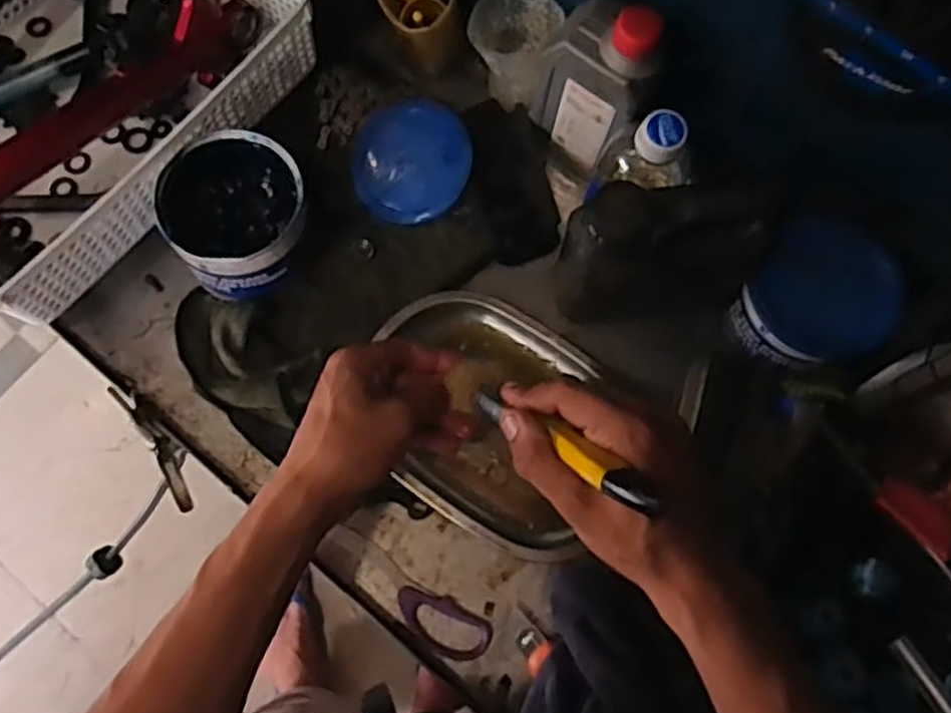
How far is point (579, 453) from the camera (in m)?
0.412
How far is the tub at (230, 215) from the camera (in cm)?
57.3
